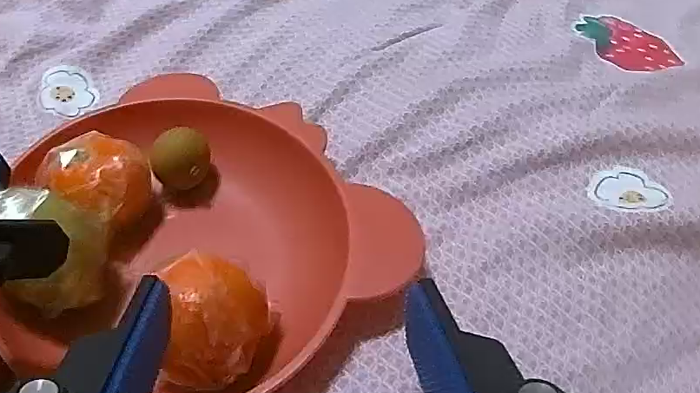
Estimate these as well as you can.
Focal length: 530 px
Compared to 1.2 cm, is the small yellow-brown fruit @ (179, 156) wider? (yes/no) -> yes
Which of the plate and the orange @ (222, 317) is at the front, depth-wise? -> orange
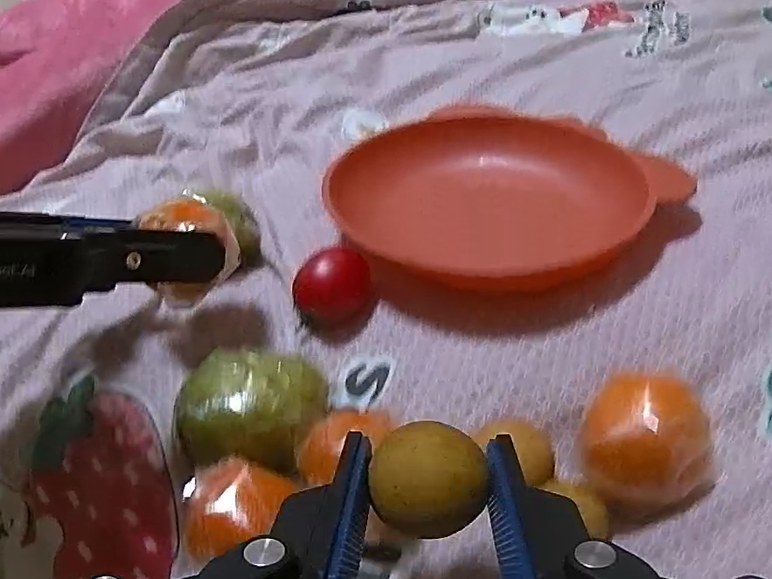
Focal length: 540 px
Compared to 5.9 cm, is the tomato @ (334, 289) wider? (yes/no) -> no
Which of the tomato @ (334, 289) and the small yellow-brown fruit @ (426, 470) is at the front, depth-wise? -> small yellow-brown fruit
